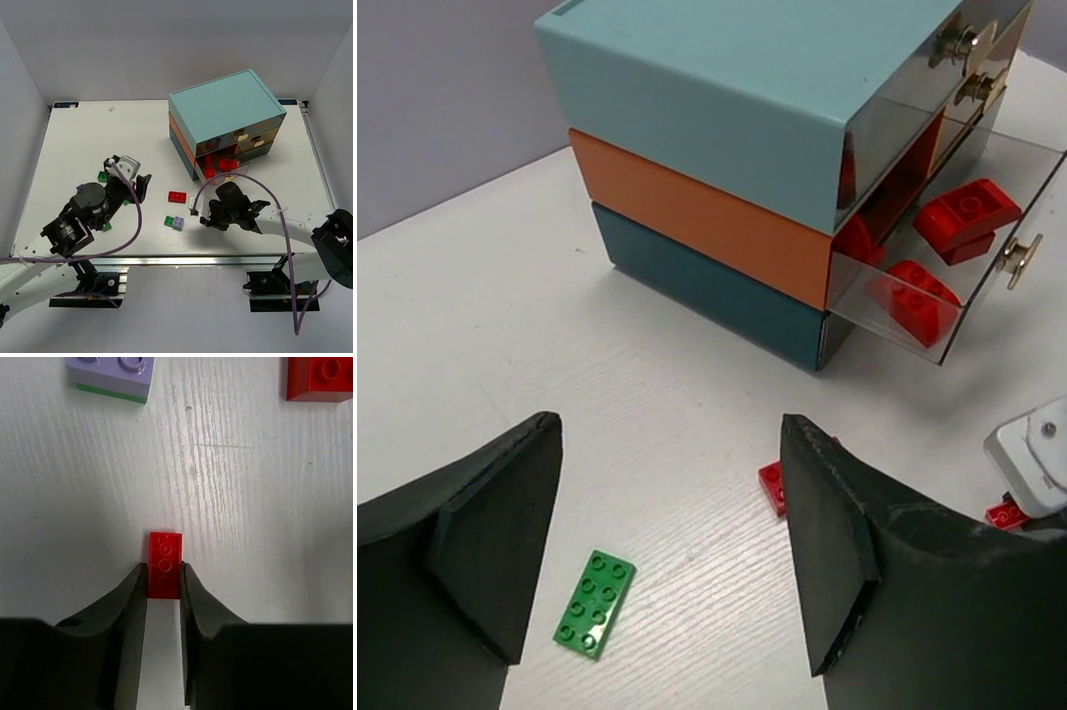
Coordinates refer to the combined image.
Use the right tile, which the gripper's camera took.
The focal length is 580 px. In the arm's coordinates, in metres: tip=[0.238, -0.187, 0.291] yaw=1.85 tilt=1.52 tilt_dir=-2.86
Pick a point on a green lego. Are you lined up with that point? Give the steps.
Green lego: pixel (594, 602)
Spot straight below the gripper: (722, 642)
Gap right in the picture ≈ -0.086 m
Gap up in the picture ≈ 0.024 m
Picture right, in the arm's axes = (cos(yaw), sin(yaw)) = (cos(1.85), sin(1.85)) = (-0.276, 0.961)
Picture up, in the arm's axes = (-sin(yaw), cos(yaw)) = (-0.961, -0.276)
Move = gap right × picture right + gap up × picture up = -0.086 × (-0.276, 0.961) + 0.024 × (-0.961, -0.276) = (0.001, -0.089) m
New position = tip + move = (0.238, -0.187) + (0.001, -0.089) = (0.239, -0.276) m
Distance to move = √(0.001² + (-0.089)²) = 0.089 m
Lined up (within 0.02 m)? 0.089 ≥ 0.02, so no
